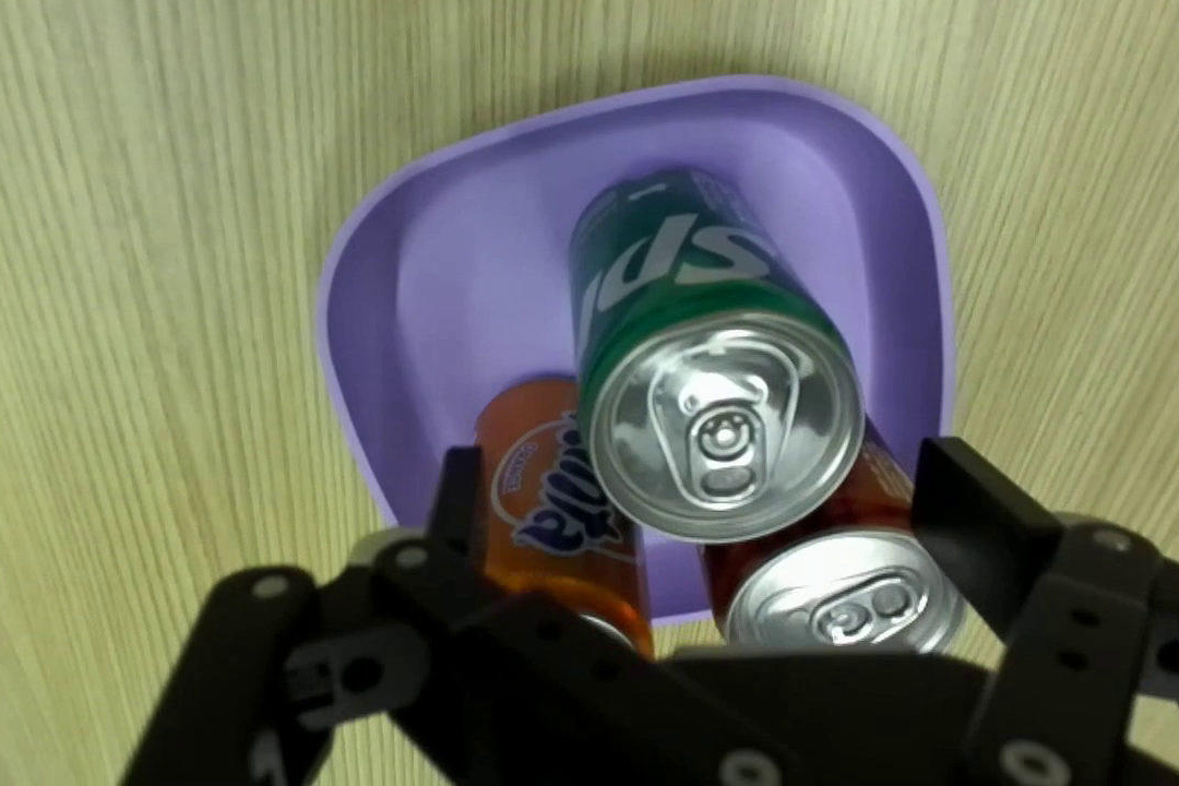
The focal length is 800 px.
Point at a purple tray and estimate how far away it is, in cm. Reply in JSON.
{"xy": [443, 312], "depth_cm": 26.2}
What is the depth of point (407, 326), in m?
0.264
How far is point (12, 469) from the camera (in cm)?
29.9
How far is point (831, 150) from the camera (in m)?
0.227
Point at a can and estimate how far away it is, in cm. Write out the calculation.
Location: (721, 416)
Edges: (581, 387), (831, 321)
Apparent span = sqrt((831 - 581)^2 + (387 - 321)^2) = 259 px
Actual span: about 4.8 cm
Depth = focal length * actual span / apparent span = 800 * 4.8 / 259 = 14.8 cm
